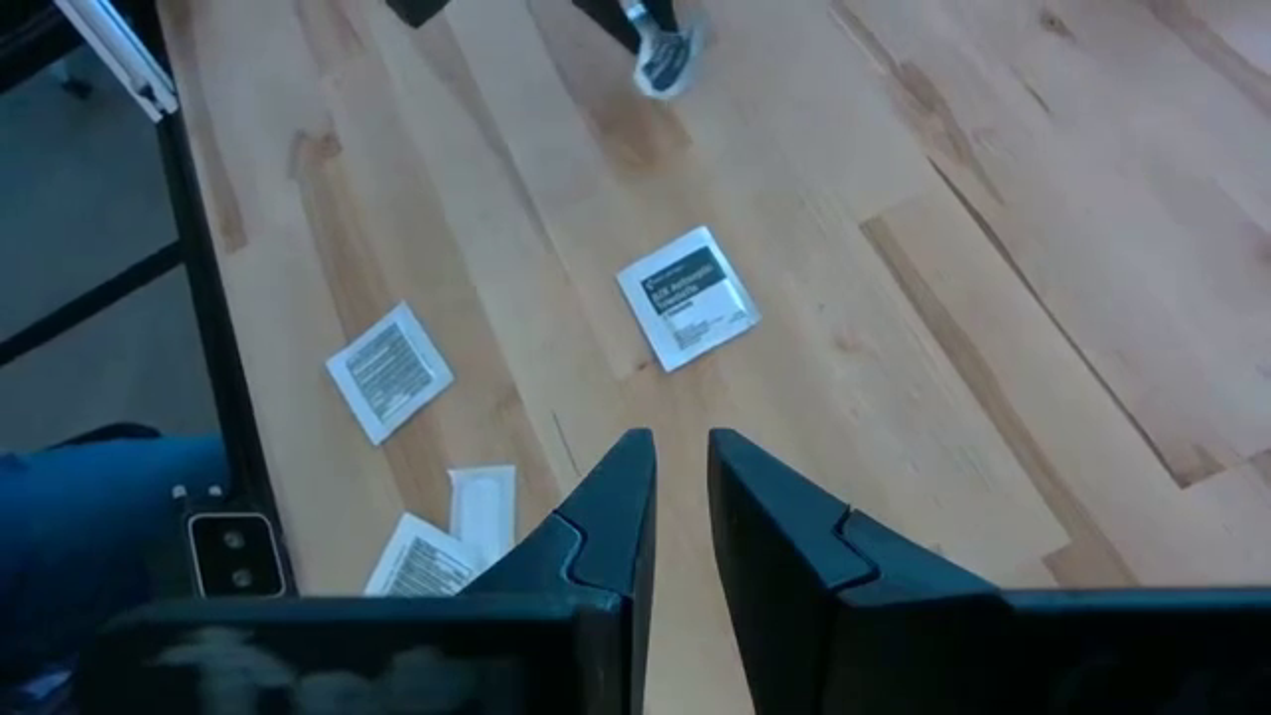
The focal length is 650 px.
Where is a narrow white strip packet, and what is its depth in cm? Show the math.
Position in the image: (390, 370)
Edges: (350, 405), (429, 342)
Size in the image = sqrt((429 - 350)**2 + (405 - 342)**2) = 101 px
True size ~ 5.2 cm
Depth = focal length * true size / size in the image = 650 * 5.2 / 101 = 33.5 cm
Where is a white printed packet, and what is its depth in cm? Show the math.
Position in the image: (690, 300)
Edges: (641, 322), (735, 272)
Size in the image = sqrt((735 - 641)**2 + (322 - 272)**2) = 106 px
True size ~ 5.0 cm
Depth = focal length * true size / size in the image = 650 * 5.0 / 106 = 30.7 cm
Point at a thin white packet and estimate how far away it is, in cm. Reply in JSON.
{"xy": [425, 567], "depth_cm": 29.6}
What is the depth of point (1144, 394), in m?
0.25
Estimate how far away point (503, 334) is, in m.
0.32
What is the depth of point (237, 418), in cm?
34.5
